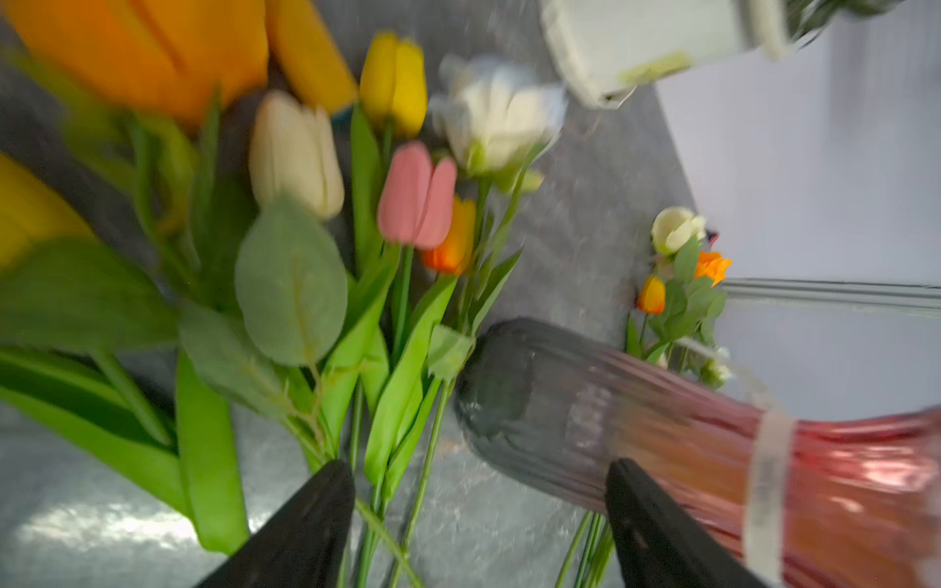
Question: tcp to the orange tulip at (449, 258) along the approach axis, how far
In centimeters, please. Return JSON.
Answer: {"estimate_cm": 10.9}

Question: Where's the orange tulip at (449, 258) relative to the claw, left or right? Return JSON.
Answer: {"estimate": "left"}

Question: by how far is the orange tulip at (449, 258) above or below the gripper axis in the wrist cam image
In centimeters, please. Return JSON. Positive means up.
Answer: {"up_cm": 2.0}

